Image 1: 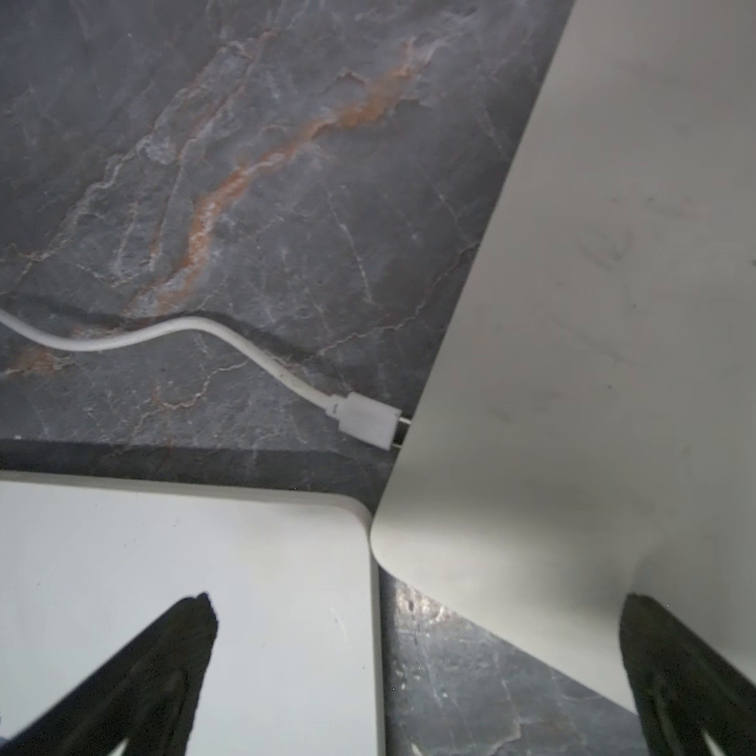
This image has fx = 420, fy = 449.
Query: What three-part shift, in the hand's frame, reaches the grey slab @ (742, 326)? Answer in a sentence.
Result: Go 6.8 centimetres to the right, 5.7 centimetres up and 2.2 centimetres forward.
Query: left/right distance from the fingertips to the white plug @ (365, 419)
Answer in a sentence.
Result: It's 1.5 centimetres to the left.
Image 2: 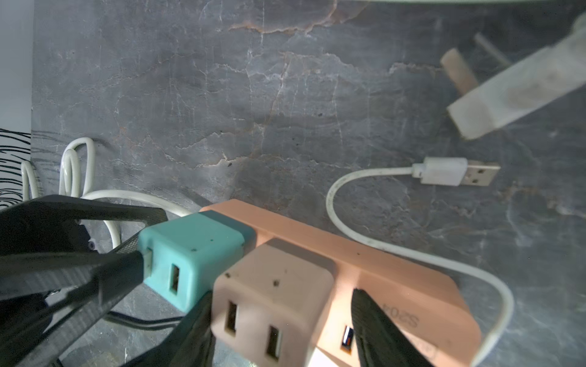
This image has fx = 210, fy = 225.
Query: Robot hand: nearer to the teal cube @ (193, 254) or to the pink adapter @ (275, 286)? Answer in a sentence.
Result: The pink adapter is the closer one.
